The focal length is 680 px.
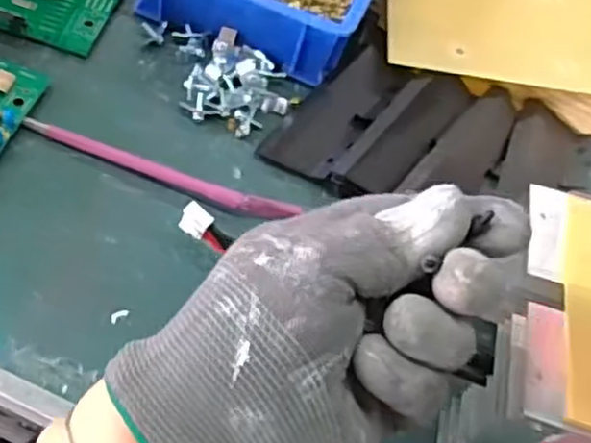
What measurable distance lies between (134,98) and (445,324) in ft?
0.819

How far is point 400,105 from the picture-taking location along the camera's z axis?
431 millimetres

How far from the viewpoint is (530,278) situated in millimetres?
308

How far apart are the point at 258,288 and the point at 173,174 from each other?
17.9 centimetres

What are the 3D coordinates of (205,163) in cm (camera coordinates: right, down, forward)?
(-5.5, -3.5, 40.8)

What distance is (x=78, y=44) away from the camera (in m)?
0.421

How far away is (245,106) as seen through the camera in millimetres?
422

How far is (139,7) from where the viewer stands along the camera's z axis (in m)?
0.445

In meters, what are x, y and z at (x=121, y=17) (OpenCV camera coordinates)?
(-0.117, -0.139, 0.444)

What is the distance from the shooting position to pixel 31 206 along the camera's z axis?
365mm

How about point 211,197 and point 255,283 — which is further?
point 211,197

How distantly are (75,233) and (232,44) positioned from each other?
0.161 meters

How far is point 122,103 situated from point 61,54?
0.057 m

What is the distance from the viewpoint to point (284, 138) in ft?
1.376

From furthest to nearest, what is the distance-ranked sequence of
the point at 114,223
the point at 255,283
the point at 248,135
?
the point at 248,135
the point at 114,223
the point at 255,283

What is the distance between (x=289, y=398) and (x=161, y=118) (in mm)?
232

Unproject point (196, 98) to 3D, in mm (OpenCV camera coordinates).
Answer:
(-61, -76, 416)

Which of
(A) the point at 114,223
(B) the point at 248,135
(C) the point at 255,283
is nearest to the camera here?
(C) the point at 255,283

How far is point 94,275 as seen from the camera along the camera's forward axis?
1.168 feet

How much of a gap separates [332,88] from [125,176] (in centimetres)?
14.3

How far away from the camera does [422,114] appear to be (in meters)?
0.432
